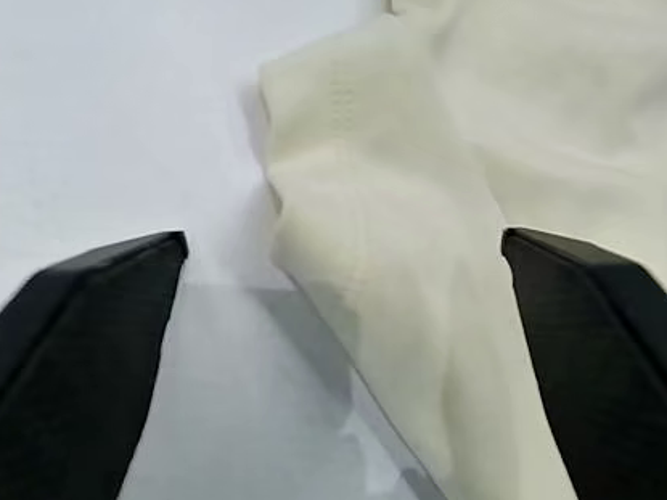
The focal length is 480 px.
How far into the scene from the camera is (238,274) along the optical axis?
114 millimetres

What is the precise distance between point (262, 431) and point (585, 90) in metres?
0.165

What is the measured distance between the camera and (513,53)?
16.4cm

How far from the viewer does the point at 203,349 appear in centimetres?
10.7

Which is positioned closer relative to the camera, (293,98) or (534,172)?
(293,98)

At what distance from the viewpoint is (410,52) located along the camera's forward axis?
12.6 cm

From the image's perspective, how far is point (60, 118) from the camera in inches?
4.21

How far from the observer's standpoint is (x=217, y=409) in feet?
0.345

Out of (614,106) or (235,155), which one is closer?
(235,155)

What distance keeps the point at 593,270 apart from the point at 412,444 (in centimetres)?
5.9

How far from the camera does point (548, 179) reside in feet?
0.501

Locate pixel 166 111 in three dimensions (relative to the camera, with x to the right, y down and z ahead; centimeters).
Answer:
(-3.9, -3.2, 11.7)

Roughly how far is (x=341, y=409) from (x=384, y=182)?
55mm

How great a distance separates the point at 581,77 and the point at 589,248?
5.18 inches

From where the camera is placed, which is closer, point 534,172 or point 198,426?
point 198,426

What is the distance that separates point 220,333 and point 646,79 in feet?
0.677

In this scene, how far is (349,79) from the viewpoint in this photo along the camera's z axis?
0.115 meters

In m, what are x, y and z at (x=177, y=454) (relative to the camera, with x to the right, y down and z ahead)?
(-0.030, 0.040, 0.100)

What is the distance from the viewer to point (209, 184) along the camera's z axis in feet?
0.384

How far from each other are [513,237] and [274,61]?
8.1 centimetres

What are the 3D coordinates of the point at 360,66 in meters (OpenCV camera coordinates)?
(0.007, -0.045, 0.117)
